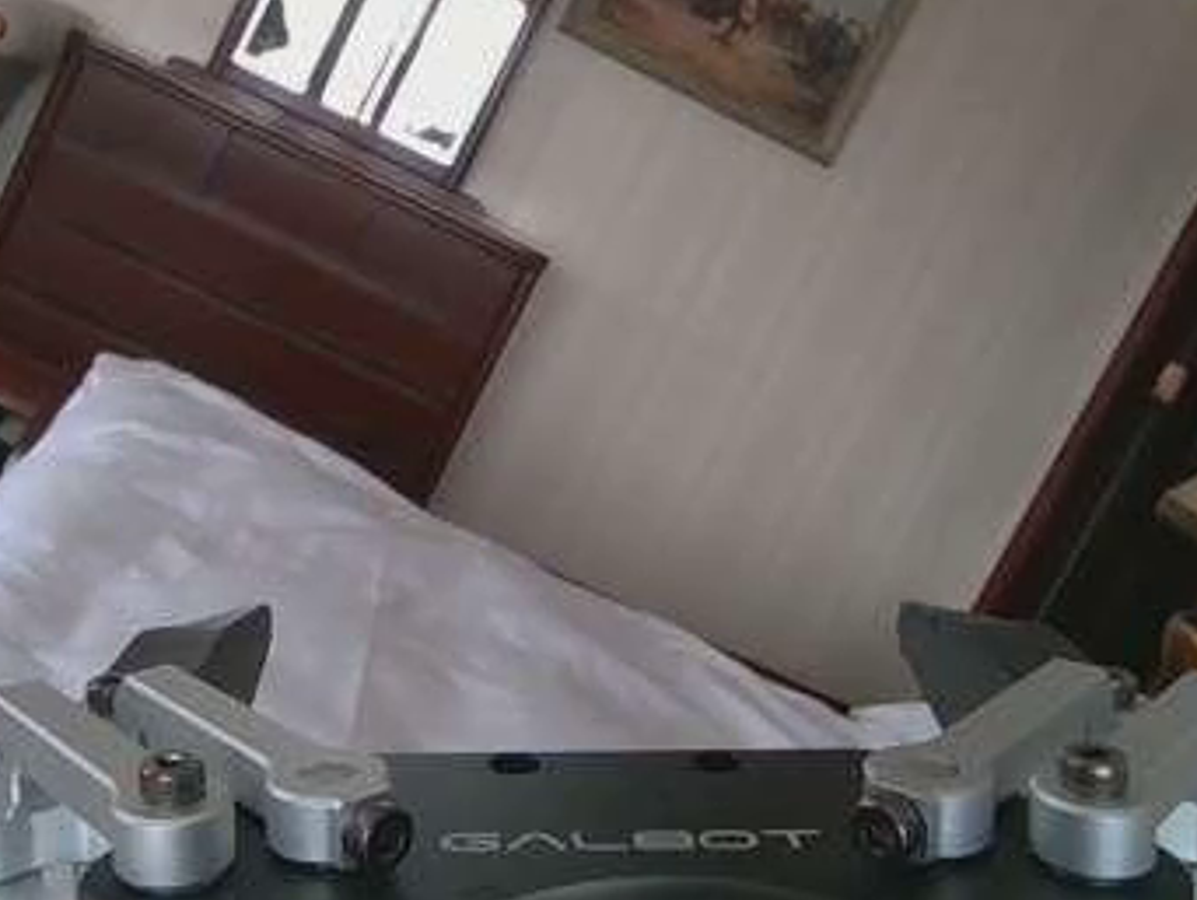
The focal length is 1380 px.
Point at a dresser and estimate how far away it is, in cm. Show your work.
Position in the image: (176, 225)
Opposite edges: (18, 168), (488, 376)
Span in the image = sqrt((488 - 18)^2 + (376 - 168)^2) = 514 px
True span: about 113.3 cm
Distance = focal length * true span / span in the image = 1380 * 113.3 / 514 = 304.2 cm
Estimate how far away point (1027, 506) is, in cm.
381.0
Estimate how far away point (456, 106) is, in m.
3.489
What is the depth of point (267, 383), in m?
3.125
